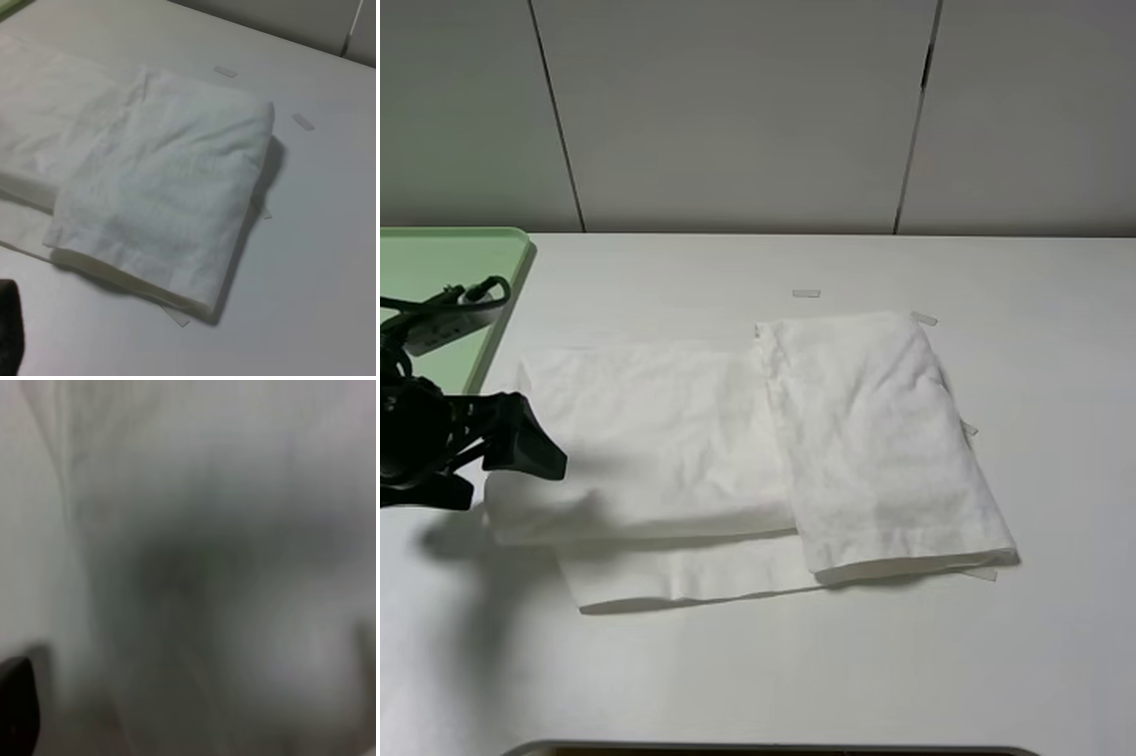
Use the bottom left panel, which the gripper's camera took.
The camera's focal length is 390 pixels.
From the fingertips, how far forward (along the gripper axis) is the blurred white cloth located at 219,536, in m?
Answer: 0.016 m.
